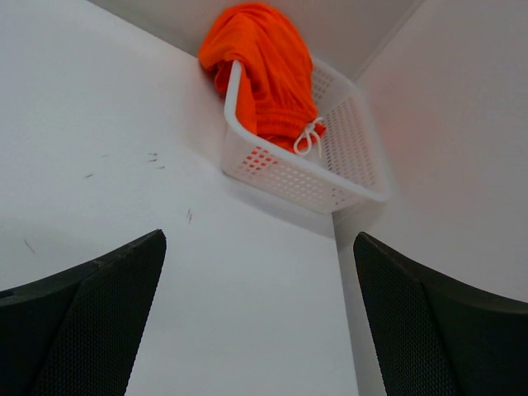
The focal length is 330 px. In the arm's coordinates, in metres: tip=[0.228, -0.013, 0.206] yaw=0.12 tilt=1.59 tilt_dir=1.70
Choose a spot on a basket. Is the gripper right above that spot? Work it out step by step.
Basket: pixel (349, 164)
Going straight down, the gripper lands at: (151, 350)
Gap right in the picture ≈ 0.251 m
Gap up in the picture ≈ 0.330 m
Picture right, in the arm's axes = (cos(yaw), sin(yaw)) = (cos(0.12), sin(0.12)) = (0.993, 0.120)
Picture up, in the arm's axes = (-sin(yaw), cos(yaw)) = (-0.120, 0.993)
Move = gap right × picture right + gap up × picture up = 0.251 × (0.993, 0.120) + 0.330 × (-0.120, 0.993) = (0.210, 0.358) m
New position = tip + move = (0.228, -0.013) + (0.210, 0.358) = (0.438, 0.345) m
Distance to move = √(0.210² + 0.358²) = 0.415 m
Lined up (within 0.02 m)? 0.415 ≥ 0.02, so no
